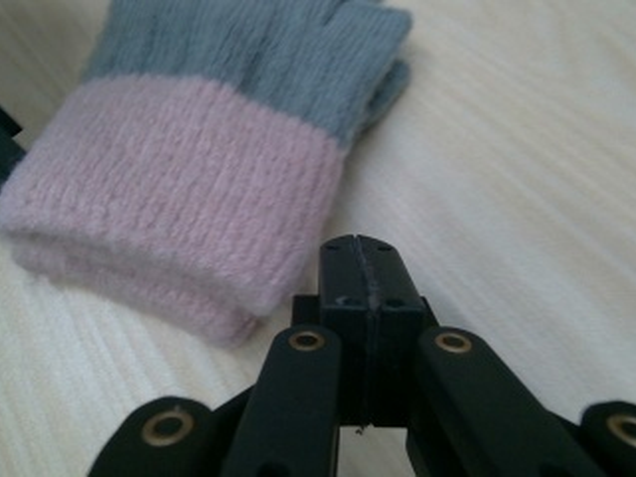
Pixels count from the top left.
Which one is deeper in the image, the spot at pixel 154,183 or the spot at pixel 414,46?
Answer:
The spot at pixel 414,46
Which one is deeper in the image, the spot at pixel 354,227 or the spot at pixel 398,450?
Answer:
The spot at pixel 354,227
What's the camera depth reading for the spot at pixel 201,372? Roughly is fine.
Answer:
12 cm
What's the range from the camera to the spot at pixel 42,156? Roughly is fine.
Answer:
12 cm
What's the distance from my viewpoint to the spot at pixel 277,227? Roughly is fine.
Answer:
12 cm
